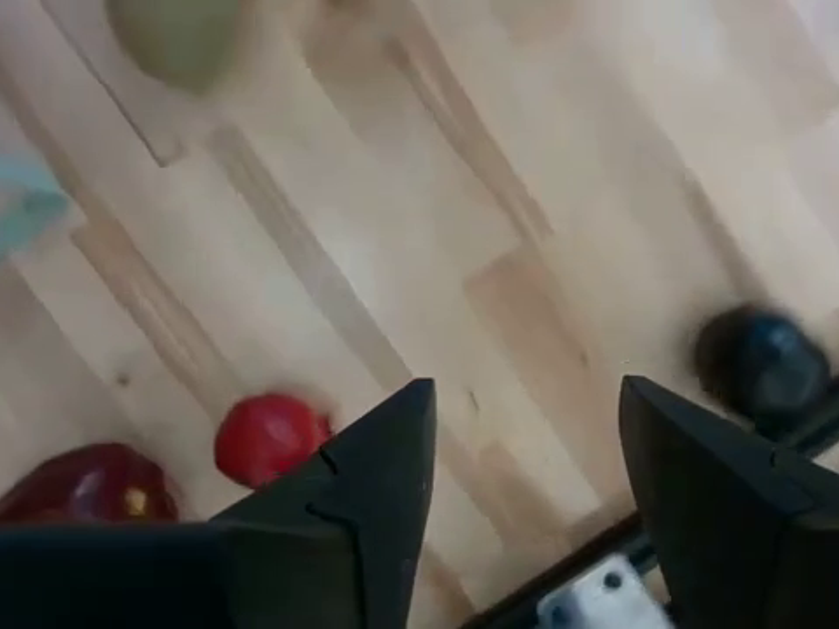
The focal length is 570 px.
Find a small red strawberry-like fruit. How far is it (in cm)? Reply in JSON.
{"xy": [273, 430], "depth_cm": 25.1}
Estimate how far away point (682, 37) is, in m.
0.282
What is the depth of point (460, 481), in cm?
29.6
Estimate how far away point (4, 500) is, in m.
0.253
